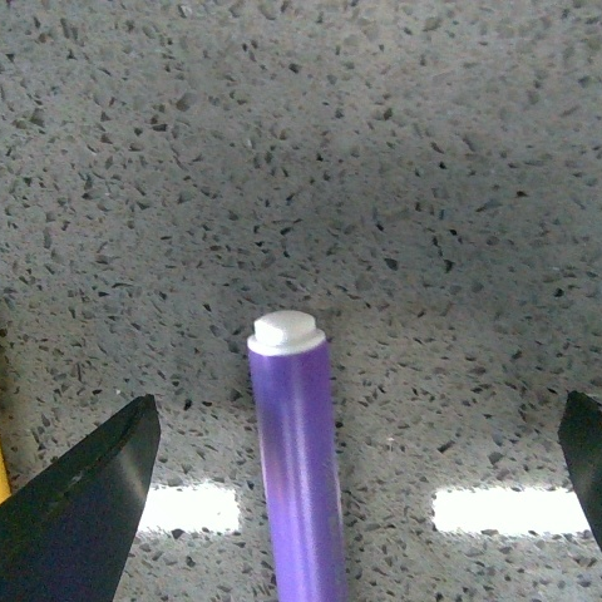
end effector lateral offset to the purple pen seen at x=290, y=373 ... left by 1.2 cm
